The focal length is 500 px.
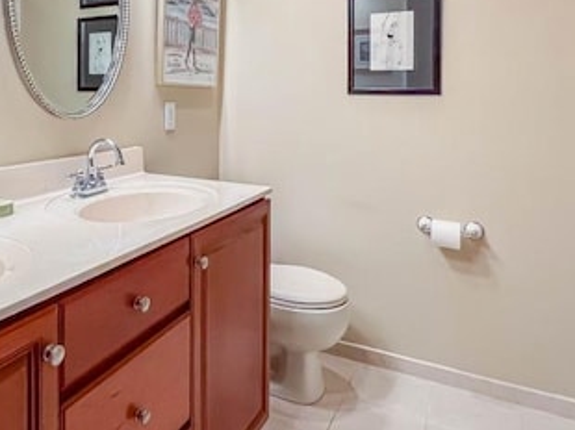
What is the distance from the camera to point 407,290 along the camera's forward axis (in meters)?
2.29

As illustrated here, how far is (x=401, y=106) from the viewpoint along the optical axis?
2.13 m

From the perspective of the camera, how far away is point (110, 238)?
1.00m

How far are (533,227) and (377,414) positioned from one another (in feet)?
2.91

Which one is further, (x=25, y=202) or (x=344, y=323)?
(x=344, y=323)

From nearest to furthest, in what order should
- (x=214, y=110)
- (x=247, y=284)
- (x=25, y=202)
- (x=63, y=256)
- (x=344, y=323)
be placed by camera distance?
1. (x=63, y=256)
2. (x=25, y=202)
3. (x=247, y=284)
4. (x=344, y=323)
5. (x=214, y=110)

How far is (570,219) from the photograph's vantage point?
2.05 m

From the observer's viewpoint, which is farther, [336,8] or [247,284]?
[336,8]

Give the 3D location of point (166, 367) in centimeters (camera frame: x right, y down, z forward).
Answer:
(-27, 33, 113)

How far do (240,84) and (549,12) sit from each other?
1.21m

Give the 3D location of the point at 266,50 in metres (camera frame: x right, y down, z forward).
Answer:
(-0.10, -0.76, 2.26)

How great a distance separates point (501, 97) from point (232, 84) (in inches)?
43.2

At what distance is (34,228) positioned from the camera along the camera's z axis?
1.04 meters

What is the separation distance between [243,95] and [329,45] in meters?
0.45

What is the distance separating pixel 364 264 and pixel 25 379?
1740 millimetres

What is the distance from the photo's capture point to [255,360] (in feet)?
5.31

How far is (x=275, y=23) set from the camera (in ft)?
7.29

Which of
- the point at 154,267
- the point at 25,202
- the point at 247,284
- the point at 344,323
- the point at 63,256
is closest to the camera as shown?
the point at 63,256

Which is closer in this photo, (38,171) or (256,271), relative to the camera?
(38,171)

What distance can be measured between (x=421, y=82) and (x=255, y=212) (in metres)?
0.98

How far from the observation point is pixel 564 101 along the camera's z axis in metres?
1.96

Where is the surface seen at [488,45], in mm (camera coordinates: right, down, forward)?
(724, -645, 1988)

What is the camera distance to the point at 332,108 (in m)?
2.22
